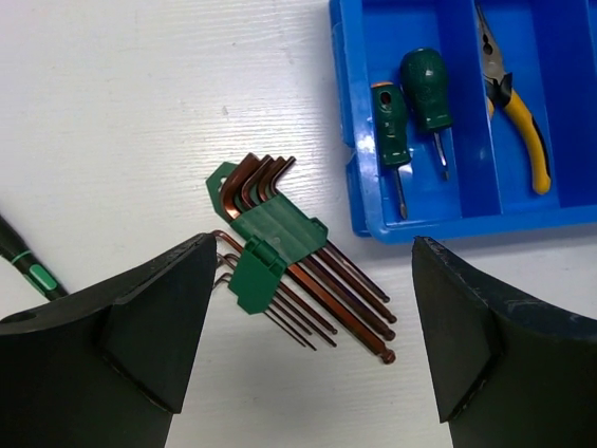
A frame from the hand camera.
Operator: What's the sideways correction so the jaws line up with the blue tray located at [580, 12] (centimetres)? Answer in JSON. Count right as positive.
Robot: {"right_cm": 18.1}
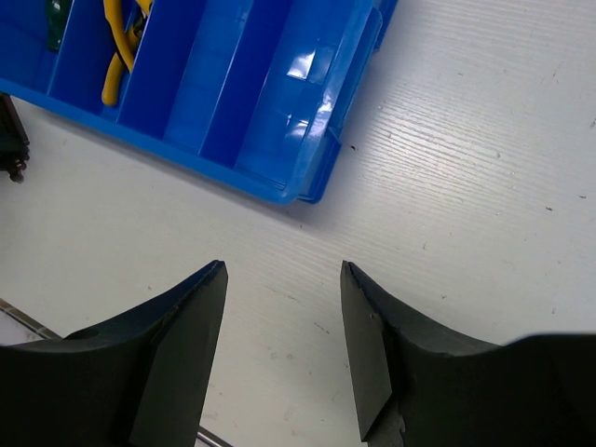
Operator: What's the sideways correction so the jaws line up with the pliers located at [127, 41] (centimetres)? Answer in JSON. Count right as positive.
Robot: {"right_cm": -15.6}
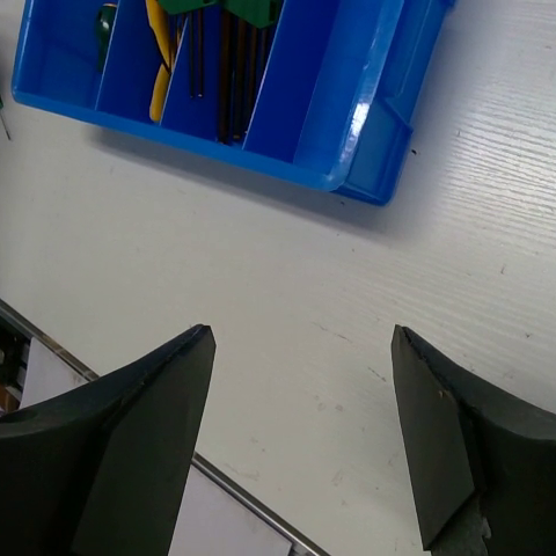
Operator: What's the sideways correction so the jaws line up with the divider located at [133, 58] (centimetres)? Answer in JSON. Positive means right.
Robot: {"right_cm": -15.7}
